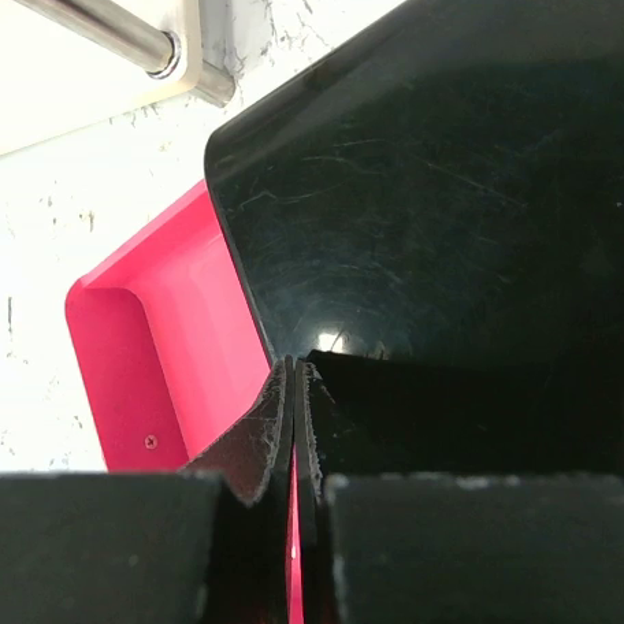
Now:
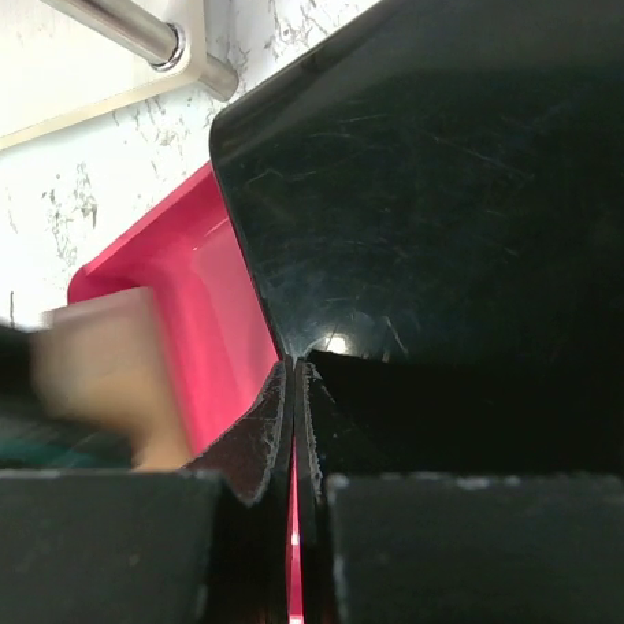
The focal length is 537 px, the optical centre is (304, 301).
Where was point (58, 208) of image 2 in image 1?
[55, 214]
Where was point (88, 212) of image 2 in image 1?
[85, 218]
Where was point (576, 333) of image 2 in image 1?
[568, 361]
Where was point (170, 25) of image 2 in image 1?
[166, 33]
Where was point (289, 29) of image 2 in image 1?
[285, 35]
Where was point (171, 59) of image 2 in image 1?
[167, 67]
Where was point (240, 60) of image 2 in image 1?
[236, 67]
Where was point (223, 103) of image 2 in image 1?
[220, 110]
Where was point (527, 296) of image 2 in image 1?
[520, 324]
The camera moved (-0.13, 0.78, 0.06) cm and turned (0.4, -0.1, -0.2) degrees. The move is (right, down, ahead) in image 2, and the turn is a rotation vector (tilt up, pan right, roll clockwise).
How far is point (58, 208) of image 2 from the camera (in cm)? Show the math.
Same point in image 1: (55, 214)
Lens distortion: small
With the camera's turn undone = (55, 214) rotated by (-0.4, 0.1, 0.2) degrees = (57, 217)
Disparity in y = 217 - 208 = 9 px, too small to triangulate
Depth ≈ 47.6 cm
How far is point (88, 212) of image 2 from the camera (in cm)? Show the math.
Same point in image 1: (85, 218)
Lens distortion: small
With the camera's turn undone = (85, 218) rotated by (-0.4, 0.1, 0.2) degrees = (87, 221)
Disparity in y = 221 - 212 = 9 px, too small to triangulate
Depth ≈ 45.8 cm
